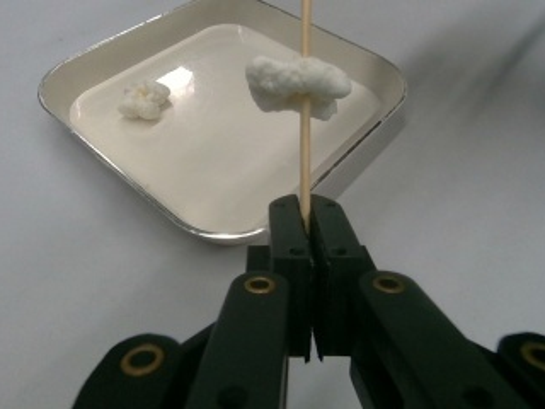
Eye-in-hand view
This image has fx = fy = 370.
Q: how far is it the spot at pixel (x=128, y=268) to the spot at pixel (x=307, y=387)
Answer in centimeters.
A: I'd say 8.2 cm.
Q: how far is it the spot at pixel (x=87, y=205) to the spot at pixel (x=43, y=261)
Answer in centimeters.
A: I'd say 3.0 cm.
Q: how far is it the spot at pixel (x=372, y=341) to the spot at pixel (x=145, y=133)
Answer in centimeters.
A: I'd say 16.0 cm.
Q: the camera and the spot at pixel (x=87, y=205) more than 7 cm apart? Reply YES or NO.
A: YES
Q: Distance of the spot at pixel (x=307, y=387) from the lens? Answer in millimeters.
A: Maybe 126 mm.
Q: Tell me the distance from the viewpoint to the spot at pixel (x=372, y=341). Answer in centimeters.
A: Roughly 6.5 cm from the viewpoint.
